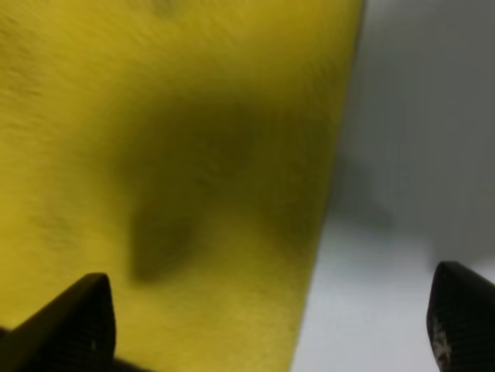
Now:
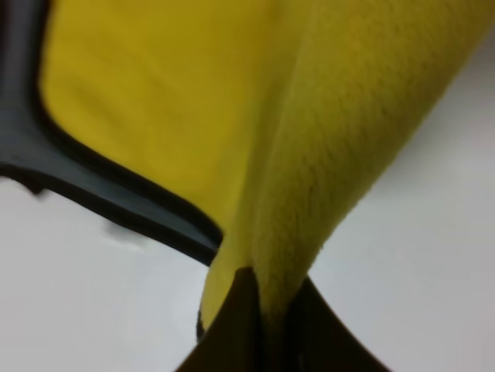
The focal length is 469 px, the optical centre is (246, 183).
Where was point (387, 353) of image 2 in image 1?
out of view
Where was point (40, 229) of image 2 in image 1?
out of view
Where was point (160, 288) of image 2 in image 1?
out of view
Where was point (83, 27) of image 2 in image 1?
out of view
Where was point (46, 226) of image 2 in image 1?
out of view
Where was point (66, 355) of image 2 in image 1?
out of view
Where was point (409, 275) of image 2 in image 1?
out of view
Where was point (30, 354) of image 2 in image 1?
out of view
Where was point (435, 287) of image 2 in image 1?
out of view
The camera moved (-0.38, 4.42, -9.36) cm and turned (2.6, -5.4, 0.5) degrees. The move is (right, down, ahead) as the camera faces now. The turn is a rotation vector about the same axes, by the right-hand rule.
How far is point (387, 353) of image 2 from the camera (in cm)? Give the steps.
Match in image 1: out of view, so can't triangulate
Depth by eye ~ 24.8 cm
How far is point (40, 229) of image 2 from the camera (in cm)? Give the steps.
Match in image 1: out of view, so can't triangulate
Depth by eye ~ 27.0 cm
